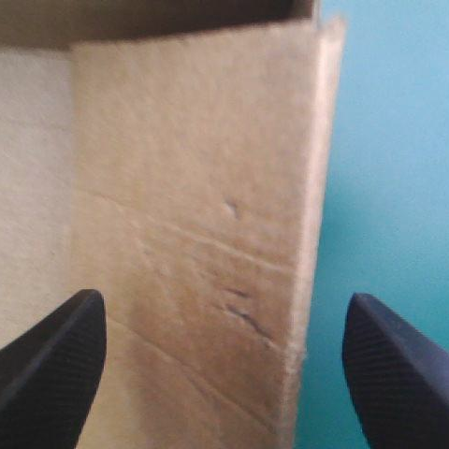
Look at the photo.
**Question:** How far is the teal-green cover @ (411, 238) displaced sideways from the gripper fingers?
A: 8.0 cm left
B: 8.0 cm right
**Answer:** B

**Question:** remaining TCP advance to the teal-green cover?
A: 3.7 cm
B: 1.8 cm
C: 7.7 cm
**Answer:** C

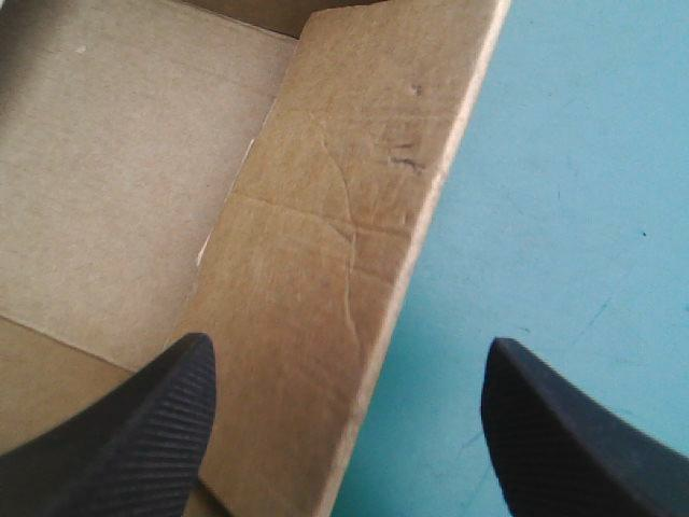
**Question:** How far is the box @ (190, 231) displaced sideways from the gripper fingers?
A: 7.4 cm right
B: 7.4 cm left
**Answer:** B

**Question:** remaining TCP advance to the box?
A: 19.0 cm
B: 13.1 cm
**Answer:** B

